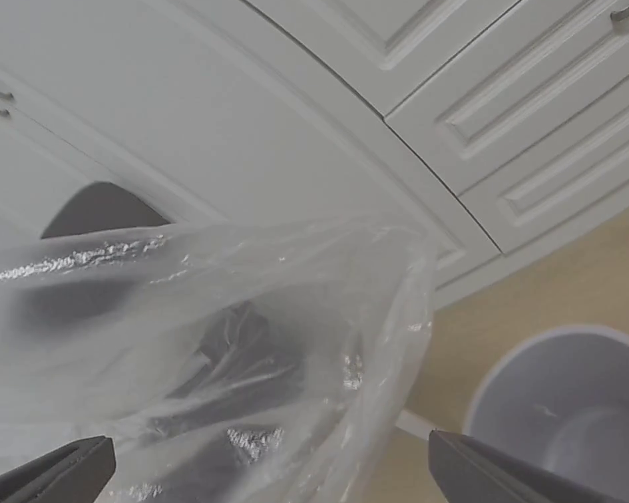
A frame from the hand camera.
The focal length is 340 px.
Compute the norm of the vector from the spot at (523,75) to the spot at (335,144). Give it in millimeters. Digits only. 290
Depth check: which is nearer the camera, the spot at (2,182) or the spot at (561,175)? spot at (561,175)
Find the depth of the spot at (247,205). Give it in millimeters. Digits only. 629
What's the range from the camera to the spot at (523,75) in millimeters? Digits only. 416
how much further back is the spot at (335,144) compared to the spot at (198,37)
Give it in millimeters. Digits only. 107
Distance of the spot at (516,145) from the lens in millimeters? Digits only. 492
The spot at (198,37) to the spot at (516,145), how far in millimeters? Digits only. 492
